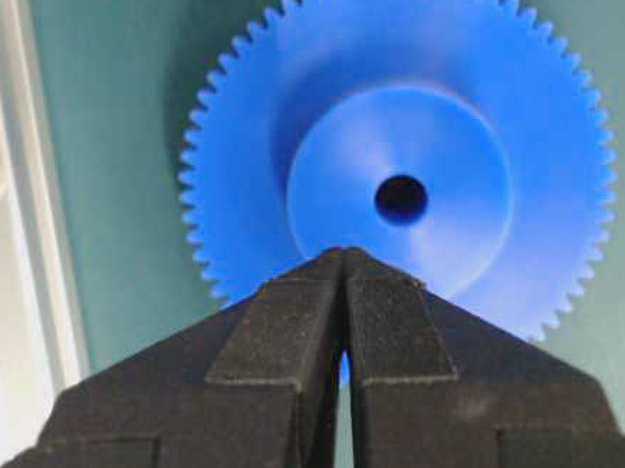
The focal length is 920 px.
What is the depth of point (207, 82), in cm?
22.5
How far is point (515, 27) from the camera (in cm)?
21.0
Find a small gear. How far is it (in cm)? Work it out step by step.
Position in the image: (398, 115)
Edges: (191, 118), (609, 167)
Size in pixels = sqrt((609 - 191)**2 + (167 - 118)**2) = 421 px
True size ~ 9.9 cm
Distance = focal length * true size / size in pixels = 920 * 9.9 / 421 = 21.6 cm
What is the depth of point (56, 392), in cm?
21.6
